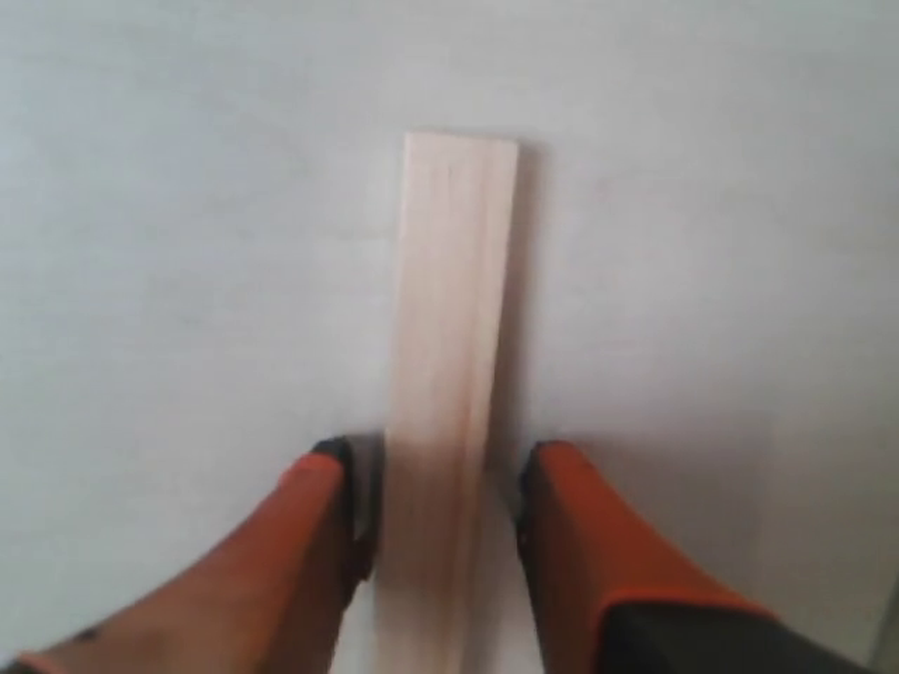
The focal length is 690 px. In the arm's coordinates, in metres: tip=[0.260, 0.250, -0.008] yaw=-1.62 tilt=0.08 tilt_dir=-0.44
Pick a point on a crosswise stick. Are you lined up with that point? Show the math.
Crosswise stick: at (460, 179)
Where the gripper would land: (444, 491)
Error right in the picture: about 0.000 m
Error up in the picture: about 0.054 m
Picture right, in the arm's axes = (cos(yaw), sin(yaw)) = (cos(-1.62), sin(-1.62)) = (-0.049, -0.999)
Picture up, in the arm's axes = (-sin(yaw), cos(yaw)) = (0.999, -0.049)
Move = error right * picture right + error up * picture up = 0.000 * (-0.049, -0.999) + 0.054 * (0.999, -0.049) = (0.054, -0.003) m
Goal = tip + move = (0.260, 0.250) + (0.054, -0.003) = (0.314, 0.247) m
Distance to move = sqrt(0.054^2 + (-0.003)^2) = 0.054 m
Lined up (within 0.02 m)? 0.054 >= 0.02, so no
